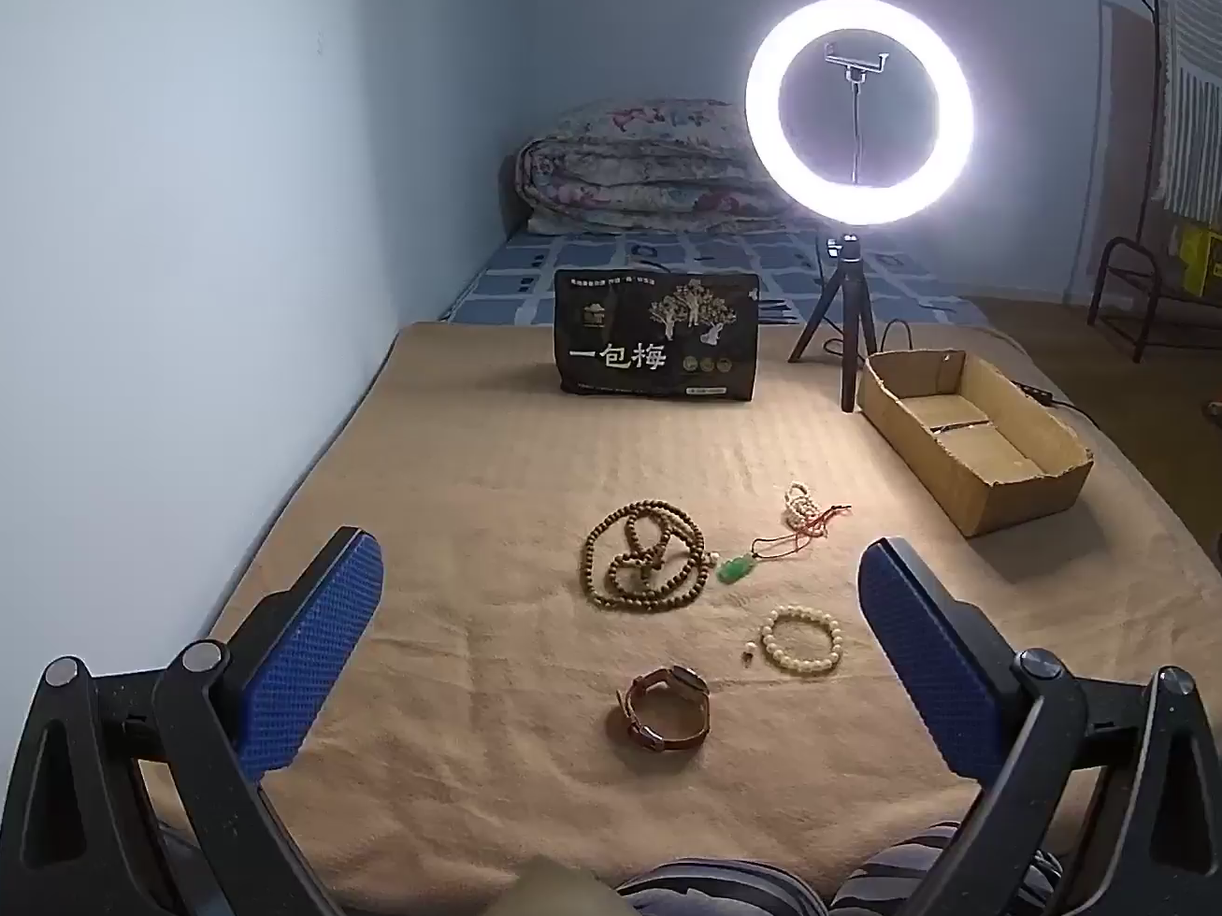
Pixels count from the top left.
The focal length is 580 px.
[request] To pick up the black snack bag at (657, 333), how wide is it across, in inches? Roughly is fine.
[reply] The black snack bag at (657, 333): about 6 in.
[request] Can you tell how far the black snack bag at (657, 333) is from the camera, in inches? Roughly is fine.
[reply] 26 in, roughly.
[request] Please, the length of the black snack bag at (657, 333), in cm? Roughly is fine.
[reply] close to 24 cm
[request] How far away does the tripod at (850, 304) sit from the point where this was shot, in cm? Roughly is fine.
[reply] 65 cm or so.
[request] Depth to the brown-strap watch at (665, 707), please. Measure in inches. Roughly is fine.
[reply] The camera is 13 in from the brown-strap watch at (665, 707).
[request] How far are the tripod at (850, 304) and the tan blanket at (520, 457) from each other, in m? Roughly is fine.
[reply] Approximately 0.42 m.
